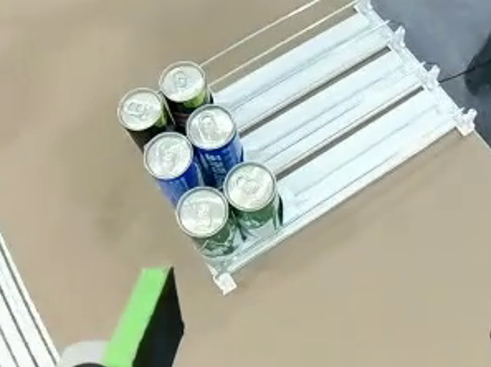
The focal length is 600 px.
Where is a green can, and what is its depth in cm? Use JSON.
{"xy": [250, 187], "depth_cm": 58.0}
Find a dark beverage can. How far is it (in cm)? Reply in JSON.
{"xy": [143, 113], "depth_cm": 62.9}
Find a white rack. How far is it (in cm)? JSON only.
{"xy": [334, 104], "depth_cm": 77.2}
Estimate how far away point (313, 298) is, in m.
0.671
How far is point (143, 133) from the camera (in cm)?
63.0
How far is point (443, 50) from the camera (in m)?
1.872
